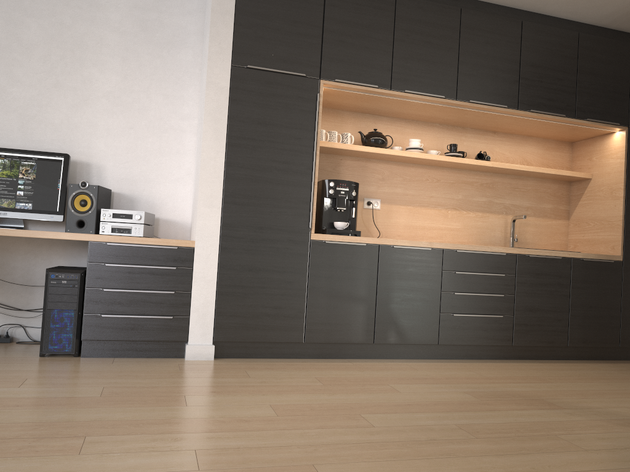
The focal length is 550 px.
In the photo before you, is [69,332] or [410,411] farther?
[69,332]

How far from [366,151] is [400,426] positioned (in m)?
2.35

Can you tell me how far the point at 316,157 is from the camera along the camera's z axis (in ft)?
12.1

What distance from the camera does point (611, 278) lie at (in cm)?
436

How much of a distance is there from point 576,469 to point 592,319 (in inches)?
106

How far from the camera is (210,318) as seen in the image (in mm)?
3464

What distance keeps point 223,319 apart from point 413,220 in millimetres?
1873

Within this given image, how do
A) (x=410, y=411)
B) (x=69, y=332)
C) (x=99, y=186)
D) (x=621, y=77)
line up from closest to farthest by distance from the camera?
(x=410, y=411)
(x=69, y=332)
(x=99, y=186)
(x=621, y=77)

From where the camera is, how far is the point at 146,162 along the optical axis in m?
3.95

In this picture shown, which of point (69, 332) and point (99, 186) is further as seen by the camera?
point (99, 186)

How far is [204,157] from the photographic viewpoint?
3.47m

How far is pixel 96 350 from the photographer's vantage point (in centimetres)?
332

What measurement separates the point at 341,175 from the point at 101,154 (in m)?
1.80

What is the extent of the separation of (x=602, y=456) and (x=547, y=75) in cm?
306

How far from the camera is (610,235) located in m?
4.50

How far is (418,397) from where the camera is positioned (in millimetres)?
2814

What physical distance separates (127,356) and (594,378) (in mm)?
3016

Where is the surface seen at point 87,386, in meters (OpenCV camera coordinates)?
(-1.11, 0.73, 2.65)

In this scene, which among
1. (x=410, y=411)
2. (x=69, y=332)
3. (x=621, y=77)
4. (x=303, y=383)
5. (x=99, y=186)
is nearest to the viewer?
(x=410, y=411)

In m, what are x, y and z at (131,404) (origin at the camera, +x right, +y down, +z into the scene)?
(-0.81, 0.74, 2.40)

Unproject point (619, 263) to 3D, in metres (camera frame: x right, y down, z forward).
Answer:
(2.44, 0.22, 4.38)

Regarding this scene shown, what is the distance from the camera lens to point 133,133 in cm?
393

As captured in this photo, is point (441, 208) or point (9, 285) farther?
point (441, 208)
